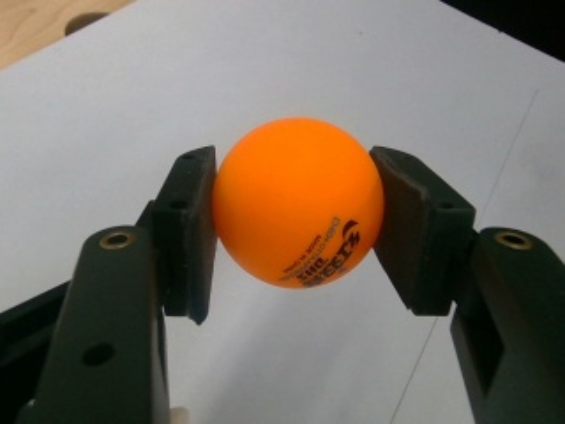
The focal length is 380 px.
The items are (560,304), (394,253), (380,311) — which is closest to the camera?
(560,304)

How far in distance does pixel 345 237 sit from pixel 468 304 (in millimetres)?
30

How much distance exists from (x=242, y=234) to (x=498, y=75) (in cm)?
33.4

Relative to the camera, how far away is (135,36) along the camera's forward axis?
277mm

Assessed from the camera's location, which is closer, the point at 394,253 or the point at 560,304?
the point at 560,304

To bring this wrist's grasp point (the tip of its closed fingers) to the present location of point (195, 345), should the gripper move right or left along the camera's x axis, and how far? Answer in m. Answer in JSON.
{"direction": "left", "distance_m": 0.041}

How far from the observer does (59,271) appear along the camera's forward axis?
0.179 meters

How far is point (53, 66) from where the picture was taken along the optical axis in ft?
0.814

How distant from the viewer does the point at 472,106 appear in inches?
12.04

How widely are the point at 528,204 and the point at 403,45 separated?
0.553 feet

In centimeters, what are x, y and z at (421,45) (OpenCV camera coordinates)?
(12.1, -14.7, 34.0)

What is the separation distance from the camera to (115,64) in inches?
10.17

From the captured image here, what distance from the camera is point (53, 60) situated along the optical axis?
251mm

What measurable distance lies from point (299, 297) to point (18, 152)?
0.175 meters

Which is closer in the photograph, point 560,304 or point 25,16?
point 560,304

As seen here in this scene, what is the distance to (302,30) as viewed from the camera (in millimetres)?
318

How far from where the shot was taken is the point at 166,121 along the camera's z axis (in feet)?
0.785

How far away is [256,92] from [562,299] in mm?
236

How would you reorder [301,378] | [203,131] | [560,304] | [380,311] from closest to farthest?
[560,304] → [301,378] → [380,311] → [203,131]

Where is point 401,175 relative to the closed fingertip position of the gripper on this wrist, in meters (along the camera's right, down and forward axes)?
(0.029, -0.004, -0.012)

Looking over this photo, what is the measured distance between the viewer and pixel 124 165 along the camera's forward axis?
0.217 meters

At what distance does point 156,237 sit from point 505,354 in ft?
0.225

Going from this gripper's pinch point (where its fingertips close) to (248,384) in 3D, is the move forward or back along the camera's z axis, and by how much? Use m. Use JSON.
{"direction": "forward", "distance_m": 0.061}

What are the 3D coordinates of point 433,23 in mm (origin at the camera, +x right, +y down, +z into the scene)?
(141, -176, 362)

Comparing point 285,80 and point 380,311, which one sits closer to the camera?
point 380,311

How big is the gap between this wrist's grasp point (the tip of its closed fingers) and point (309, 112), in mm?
174

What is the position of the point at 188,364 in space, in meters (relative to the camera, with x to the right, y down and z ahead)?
(-0.042, 0.068, 0.169)
